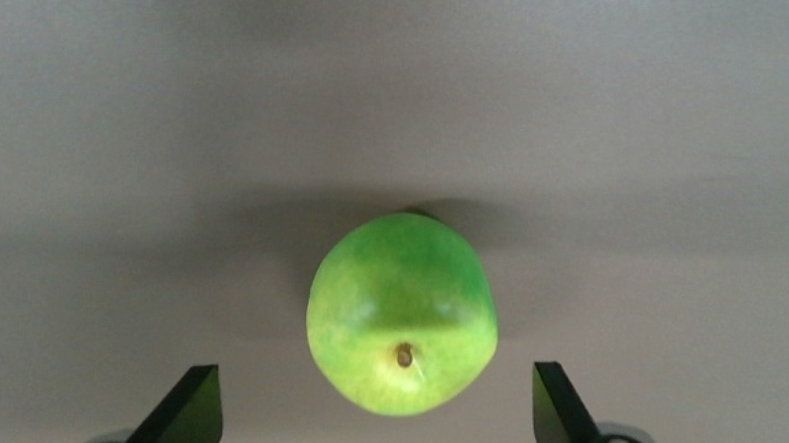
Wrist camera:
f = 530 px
(1) To grasp the apple, what opening width is needed? Answer in m. Answer in a sentence.
Solution: The breadth of the apple is about 0.082 m.
(2) How far does the apple lie from the point of view of this shot? Answer in m. Answer in a sentence.
Solution: From the viewpoint of this photo, the apple is 0.200 m away.
